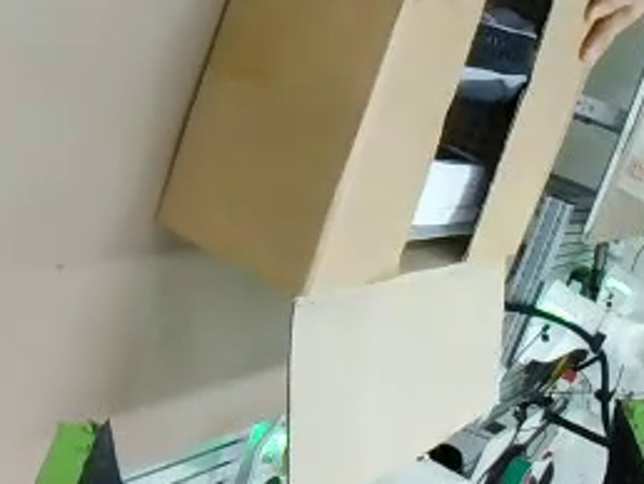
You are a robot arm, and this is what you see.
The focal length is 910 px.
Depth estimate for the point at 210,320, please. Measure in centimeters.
60.4 centimeters
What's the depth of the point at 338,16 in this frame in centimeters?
44.0 centimeters
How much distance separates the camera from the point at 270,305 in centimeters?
66.2 centimeters
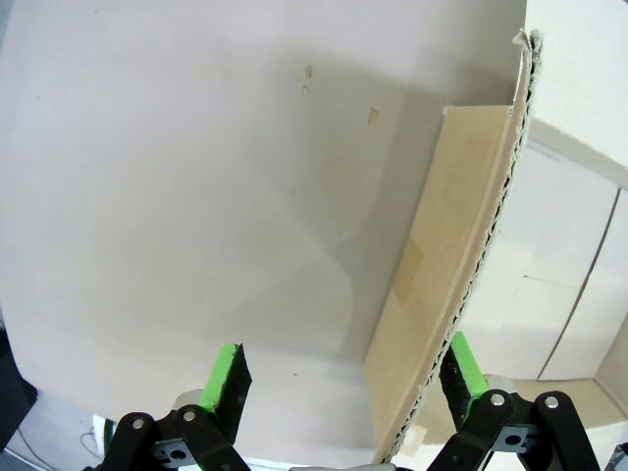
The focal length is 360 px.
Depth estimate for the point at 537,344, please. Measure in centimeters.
33.6 centimeters
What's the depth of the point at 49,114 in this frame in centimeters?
24.5 centimeters
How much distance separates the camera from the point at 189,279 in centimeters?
30.1 centimeters
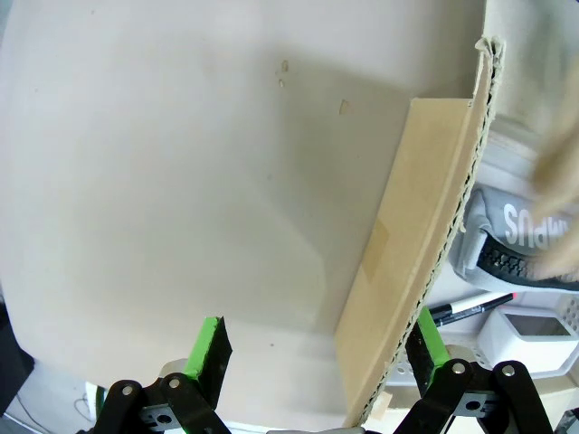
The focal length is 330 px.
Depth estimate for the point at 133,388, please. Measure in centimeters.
9.2 centimeters
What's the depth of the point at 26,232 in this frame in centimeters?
29.0 centimeters
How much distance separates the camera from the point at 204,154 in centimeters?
26.9 centimeters
